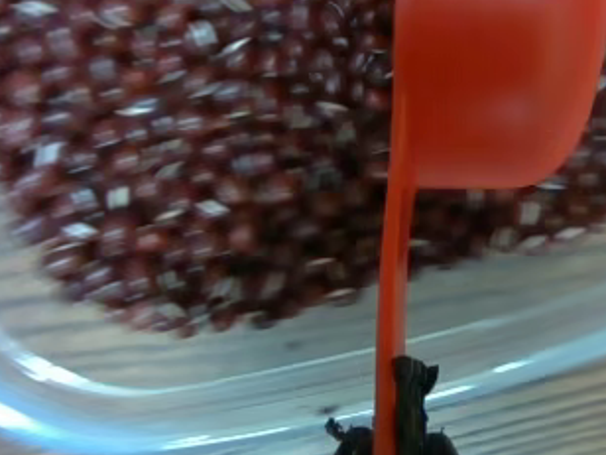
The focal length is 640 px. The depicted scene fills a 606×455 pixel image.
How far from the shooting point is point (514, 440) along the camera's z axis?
0.20m

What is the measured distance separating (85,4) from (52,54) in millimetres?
11

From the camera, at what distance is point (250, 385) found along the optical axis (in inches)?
7.71

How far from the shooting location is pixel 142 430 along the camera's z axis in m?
0.20

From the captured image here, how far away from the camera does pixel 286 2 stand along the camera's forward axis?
125mm

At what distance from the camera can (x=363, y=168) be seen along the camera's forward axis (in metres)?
0.13

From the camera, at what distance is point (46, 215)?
0.451ft

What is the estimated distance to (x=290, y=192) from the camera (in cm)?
13.2

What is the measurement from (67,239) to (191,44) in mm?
47

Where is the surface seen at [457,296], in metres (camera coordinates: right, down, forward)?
(0.046, 0.020, 0.184)

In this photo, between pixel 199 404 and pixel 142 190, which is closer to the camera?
pixel 142 190

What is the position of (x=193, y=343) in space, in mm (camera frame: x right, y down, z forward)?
(-31, 34, 194)

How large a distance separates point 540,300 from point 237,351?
0.09 metres

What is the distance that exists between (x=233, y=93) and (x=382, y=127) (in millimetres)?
30

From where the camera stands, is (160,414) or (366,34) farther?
(160,414)

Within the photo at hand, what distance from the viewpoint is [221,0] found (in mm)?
126

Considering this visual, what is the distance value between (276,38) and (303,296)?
0.05 metres

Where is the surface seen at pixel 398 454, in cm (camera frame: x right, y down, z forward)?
(1.2, 2.8, 7.8)

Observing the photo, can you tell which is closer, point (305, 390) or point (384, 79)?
point (384, 79)

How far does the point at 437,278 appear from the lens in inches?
7.18

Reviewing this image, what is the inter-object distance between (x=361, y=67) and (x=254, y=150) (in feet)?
0.09
